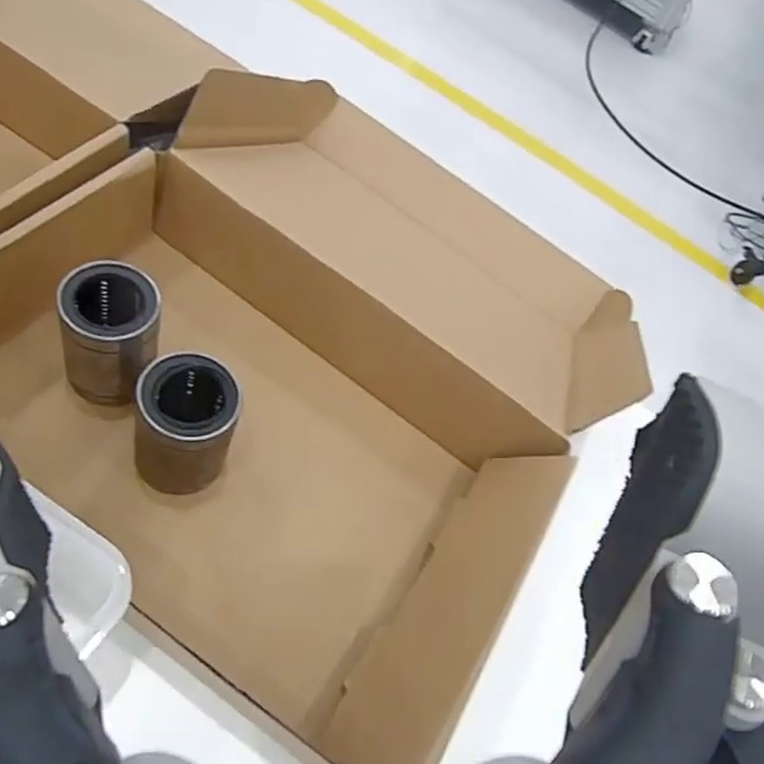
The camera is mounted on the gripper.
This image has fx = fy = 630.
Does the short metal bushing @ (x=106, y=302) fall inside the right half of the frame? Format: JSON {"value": "no"}
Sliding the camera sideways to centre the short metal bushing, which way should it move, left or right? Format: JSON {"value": "left"}
